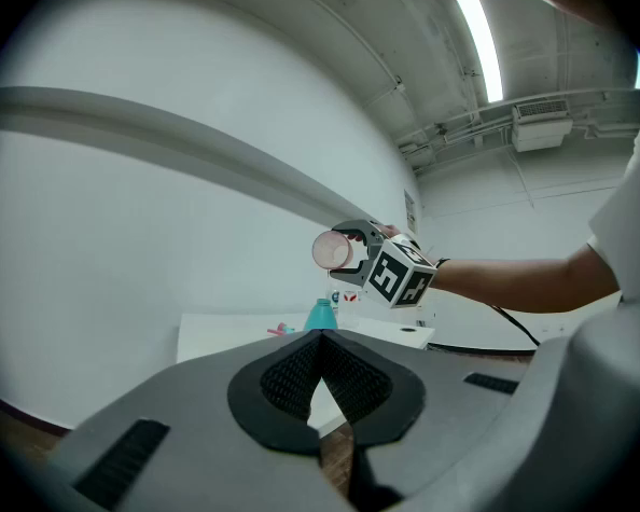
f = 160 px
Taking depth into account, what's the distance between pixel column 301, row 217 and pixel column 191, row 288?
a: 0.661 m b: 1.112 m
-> a: 0.661 m
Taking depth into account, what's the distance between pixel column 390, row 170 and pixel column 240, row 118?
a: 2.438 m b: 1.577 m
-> b: 1.577 m
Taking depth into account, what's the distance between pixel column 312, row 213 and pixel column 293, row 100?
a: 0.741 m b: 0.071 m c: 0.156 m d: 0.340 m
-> a: 0.741 m
